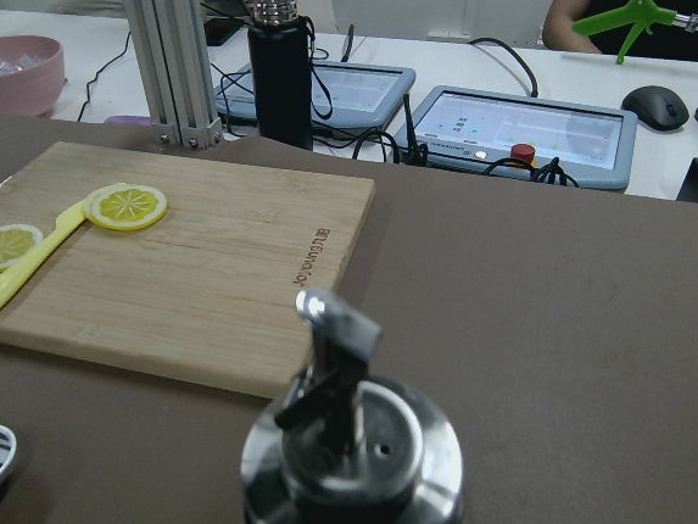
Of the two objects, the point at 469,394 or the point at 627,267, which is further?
the point at 627,267

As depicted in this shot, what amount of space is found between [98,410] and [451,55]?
3.097ft

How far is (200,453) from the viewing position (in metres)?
0.31

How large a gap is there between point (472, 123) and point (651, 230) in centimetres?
37.0

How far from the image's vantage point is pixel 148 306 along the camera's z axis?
0.38 m

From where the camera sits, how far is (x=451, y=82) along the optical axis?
970 mm

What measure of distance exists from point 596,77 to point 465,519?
0.91 metres

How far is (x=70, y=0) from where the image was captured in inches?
55.35

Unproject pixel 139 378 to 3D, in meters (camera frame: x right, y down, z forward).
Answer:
(-0.131, 0.073, 0.352)

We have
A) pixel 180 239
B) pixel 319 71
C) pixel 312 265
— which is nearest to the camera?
pixel 312 265

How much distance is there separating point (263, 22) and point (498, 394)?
0.50m

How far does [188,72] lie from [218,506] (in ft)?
1.31

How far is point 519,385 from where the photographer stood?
34.7cm

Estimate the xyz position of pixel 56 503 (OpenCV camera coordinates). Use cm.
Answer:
(-15.1, 12.5, 28.9)

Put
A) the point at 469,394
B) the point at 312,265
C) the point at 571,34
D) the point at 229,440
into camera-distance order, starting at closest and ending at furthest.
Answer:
1. the point at 229,440
2. the point at 469,394
3. the point at 312,265
4. the point at 571,34

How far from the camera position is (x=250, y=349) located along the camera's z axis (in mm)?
350

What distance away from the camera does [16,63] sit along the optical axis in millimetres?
887

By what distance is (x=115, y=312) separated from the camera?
0.38 m

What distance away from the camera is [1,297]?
1.238 ft

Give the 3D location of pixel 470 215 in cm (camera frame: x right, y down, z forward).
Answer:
(10.5, -4.0, 48.7)

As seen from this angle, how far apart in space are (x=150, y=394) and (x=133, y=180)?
0.23 m

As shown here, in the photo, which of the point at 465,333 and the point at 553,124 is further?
the point at 553,124

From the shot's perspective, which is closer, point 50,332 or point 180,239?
point 50,332
